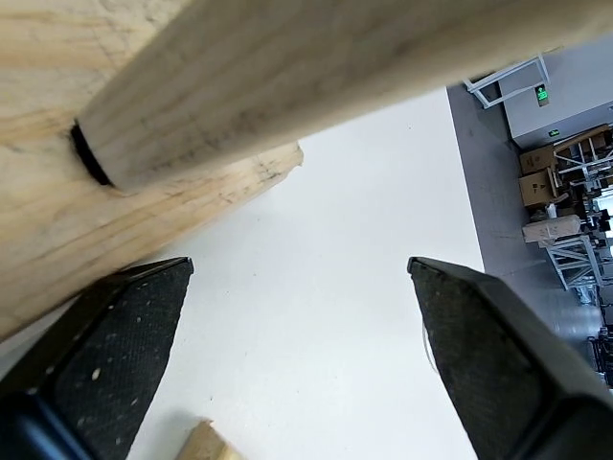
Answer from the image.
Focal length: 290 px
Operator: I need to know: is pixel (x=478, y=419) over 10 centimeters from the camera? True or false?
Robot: False
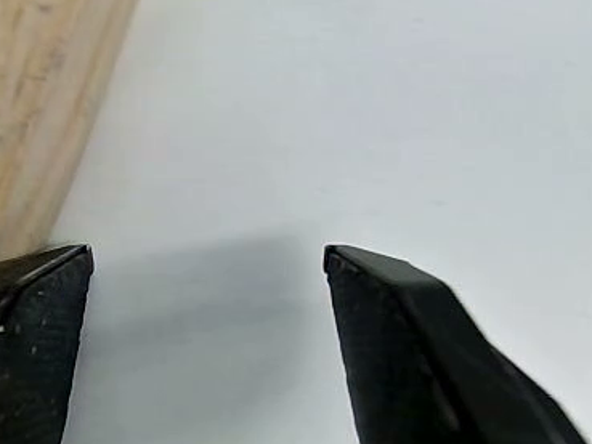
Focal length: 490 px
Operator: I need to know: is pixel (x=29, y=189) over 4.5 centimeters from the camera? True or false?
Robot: True
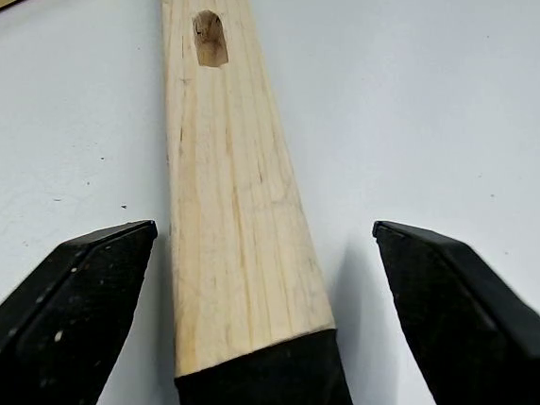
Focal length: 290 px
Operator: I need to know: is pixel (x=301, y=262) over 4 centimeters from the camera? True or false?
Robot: True
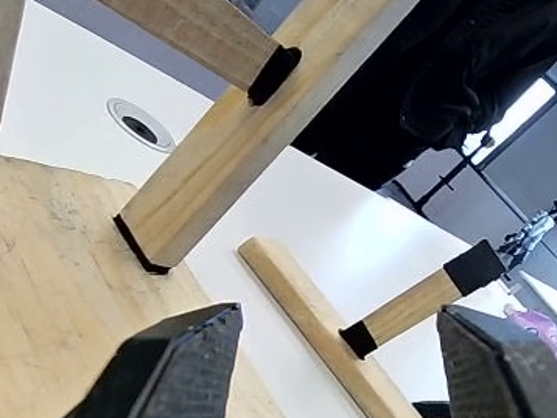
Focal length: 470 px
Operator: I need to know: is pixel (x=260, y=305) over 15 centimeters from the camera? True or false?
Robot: True
